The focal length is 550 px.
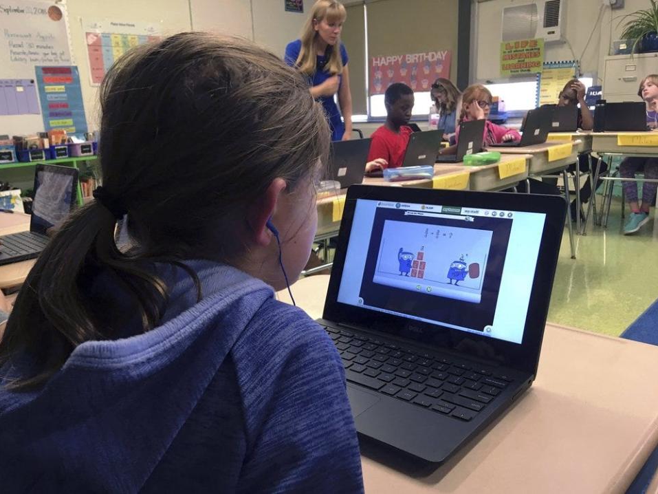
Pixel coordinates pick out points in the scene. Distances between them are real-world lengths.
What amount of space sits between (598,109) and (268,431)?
4.04 metres

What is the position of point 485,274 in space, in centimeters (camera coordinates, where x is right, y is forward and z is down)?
(20, 71, 4)

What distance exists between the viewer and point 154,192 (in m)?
0.48

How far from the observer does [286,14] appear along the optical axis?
5.78 metres

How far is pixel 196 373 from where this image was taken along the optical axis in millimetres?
387

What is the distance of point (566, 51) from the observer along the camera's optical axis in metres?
5.19

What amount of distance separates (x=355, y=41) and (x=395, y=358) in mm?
6366

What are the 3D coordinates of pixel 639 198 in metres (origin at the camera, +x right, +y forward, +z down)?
(2.27, 4.01, -0.35)

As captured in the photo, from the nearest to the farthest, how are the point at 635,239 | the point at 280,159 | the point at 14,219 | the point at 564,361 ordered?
the point at 280,159 → the point at 564,361 → the point at 14,219 → the point at 635,239

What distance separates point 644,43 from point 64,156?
470cm

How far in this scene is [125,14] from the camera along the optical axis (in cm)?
449

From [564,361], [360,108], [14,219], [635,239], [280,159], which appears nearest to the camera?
[280,159]

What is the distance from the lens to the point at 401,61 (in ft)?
20.3

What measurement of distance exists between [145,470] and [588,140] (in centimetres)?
388

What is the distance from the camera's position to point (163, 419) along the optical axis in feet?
1.25

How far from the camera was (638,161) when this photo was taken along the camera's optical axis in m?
4.22

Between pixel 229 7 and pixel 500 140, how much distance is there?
3.06 m

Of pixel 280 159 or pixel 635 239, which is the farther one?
pixel 635 239

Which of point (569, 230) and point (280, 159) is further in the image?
point (569, 230)

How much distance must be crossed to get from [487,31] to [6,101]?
4.42 metres

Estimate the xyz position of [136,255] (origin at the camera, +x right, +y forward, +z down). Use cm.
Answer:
(-17, 49, 1)

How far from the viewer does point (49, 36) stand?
401 centimetres

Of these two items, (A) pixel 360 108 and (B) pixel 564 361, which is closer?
(B) pixel 564 361
